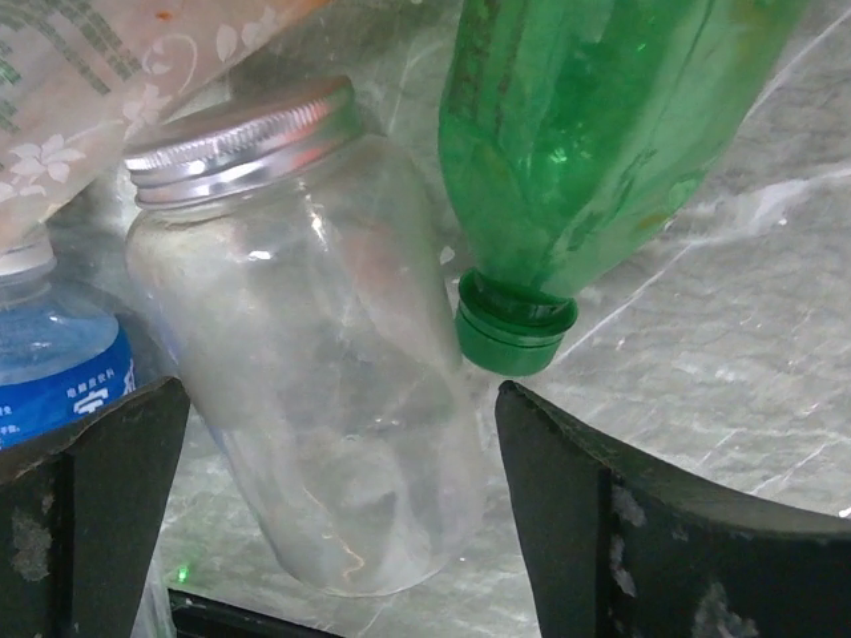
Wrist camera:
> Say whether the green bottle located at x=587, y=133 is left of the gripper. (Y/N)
N
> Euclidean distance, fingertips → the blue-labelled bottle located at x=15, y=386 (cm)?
roughly 9cm
